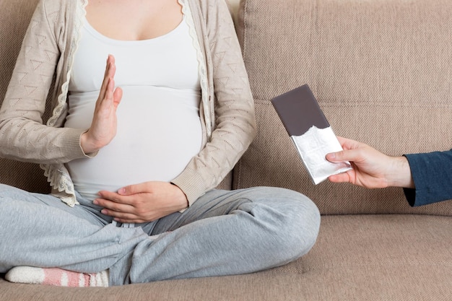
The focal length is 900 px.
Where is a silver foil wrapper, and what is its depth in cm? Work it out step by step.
Position in the image: (318, 153)
Edge pixels: (307, 131), (331, 175)
Size in pixels = sqrt((331 - 307)^2 + (175 - 131)^2) = 50 px
Physical size: about 8.8 cm
Distance = focal length * physical size / size in pixels = 900 * 8.8 / 50 = 158.4 cm
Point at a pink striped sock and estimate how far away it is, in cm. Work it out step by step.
Position in the image: (56, 277)
Edge pixels: (6, 274), (107, 280)
Size in pixels = sqrt((107 - 6)^2 + (280 - 274)^2) = 101 px
Physical size: about 17.2 cm
Distance = focal length * physical size / size in pixels = 900 * 17.2 / 101 = 153.3 cm
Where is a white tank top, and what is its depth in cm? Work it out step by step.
Position in the image: (138, 110)
Edge pixels: (121, 186), (151, 39)
Size in pixels = sqrt((151 - 121)^2 + (186 - 39)^2) = 150 px
Physical size: about 29.1 cm
Distance = focal length * physical size / size in pixels = 900 * 29.1 / 150 = 174.6 cm
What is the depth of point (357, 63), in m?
1.866
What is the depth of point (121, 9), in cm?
182.1
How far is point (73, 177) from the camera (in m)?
1.718
